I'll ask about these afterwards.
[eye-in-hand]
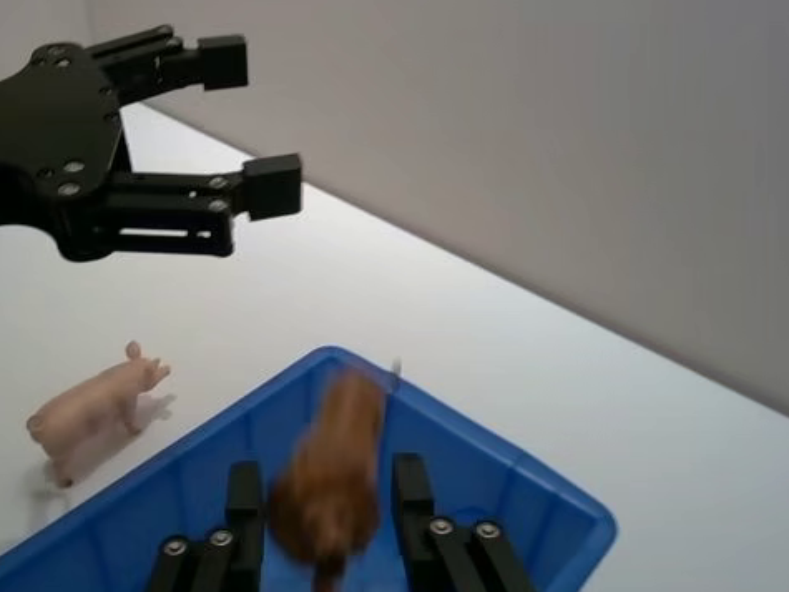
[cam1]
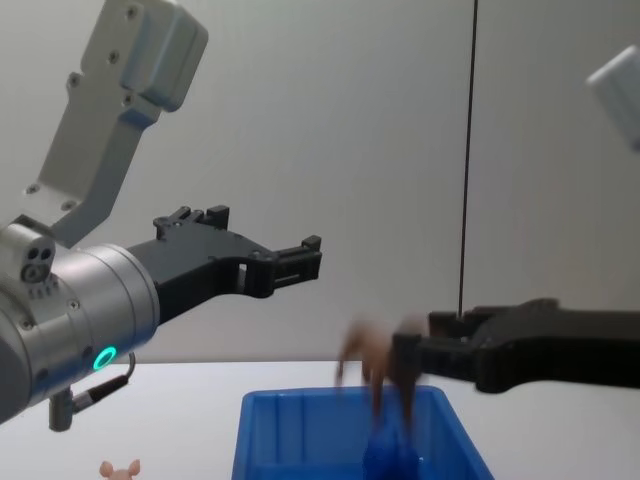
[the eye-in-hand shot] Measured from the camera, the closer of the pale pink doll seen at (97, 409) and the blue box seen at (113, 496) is the blue box.
